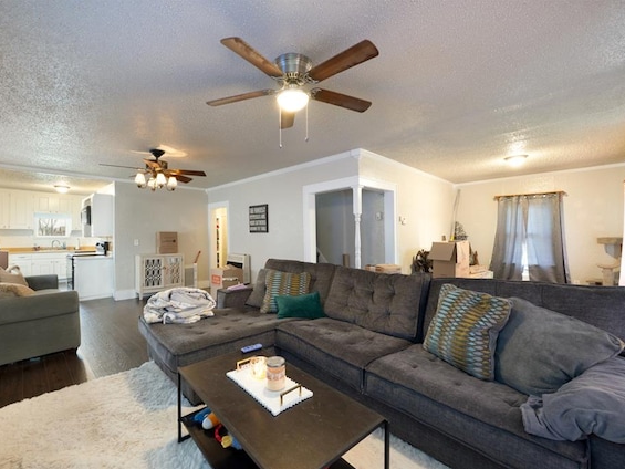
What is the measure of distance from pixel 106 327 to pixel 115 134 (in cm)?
261

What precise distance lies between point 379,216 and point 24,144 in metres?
5.06

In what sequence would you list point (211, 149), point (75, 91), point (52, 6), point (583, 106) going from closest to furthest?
point (52, 6)
point (75, 91)
point (583, 106)
point (211, 149)

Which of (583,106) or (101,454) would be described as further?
(583,106)

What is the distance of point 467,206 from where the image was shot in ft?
21.9

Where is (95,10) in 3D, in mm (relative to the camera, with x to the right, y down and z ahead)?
(-1120, -1154, 1417)

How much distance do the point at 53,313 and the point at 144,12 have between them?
3.07 meters

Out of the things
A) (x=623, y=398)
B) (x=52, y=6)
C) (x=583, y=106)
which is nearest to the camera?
(x=623, y=398)

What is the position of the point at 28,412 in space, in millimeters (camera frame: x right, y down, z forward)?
(-2060, 1285, 1960)

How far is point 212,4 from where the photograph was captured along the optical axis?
143 cm

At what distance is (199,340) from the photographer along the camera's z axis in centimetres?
221

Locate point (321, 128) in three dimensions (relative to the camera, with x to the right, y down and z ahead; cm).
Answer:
(9, -118, 321)

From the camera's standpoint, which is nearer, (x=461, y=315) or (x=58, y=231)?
(x=461, y=315)

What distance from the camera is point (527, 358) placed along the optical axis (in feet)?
5.25

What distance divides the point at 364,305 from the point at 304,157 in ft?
8.43

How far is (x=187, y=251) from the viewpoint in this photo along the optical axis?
21.8 ft

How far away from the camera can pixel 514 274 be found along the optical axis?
597 cm

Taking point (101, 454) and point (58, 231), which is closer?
point (101, 454)

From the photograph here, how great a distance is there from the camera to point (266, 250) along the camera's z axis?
5394 millimetres

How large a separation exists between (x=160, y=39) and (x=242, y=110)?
1.03 metres

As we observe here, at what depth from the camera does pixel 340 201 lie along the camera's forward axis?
5725 mm

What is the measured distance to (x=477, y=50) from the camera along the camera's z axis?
1.90 metres

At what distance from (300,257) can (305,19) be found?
3.55 m
